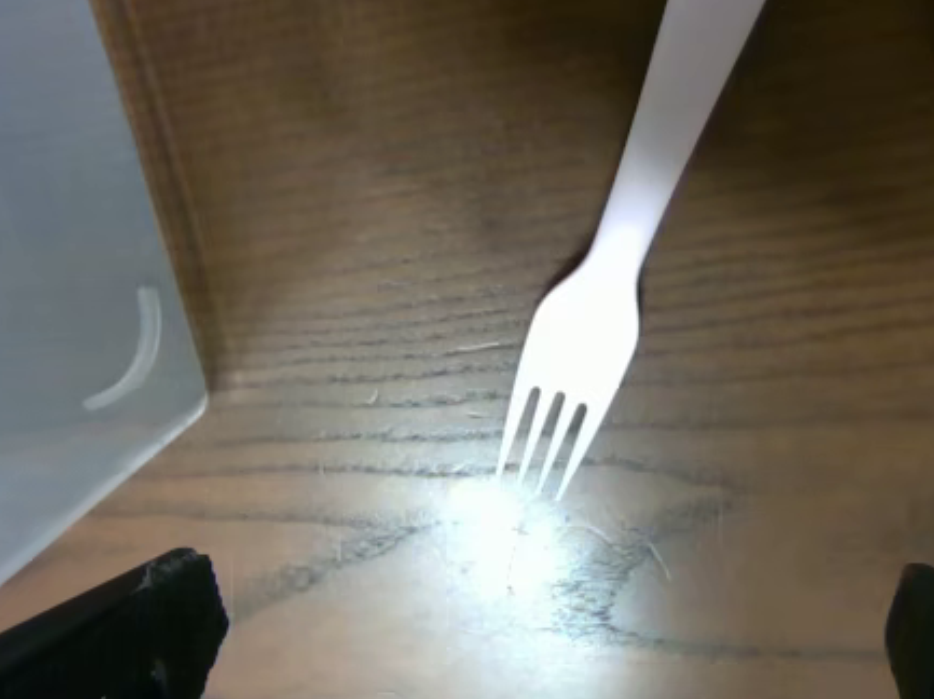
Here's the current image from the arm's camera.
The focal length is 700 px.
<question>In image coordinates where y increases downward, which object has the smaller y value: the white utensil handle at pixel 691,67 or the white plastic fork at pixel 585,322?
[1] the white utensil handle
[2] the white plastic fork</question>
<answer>1</answer>
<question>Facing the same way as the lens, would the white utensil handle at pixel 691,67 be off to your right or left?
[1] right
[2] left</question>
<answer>1</answer>
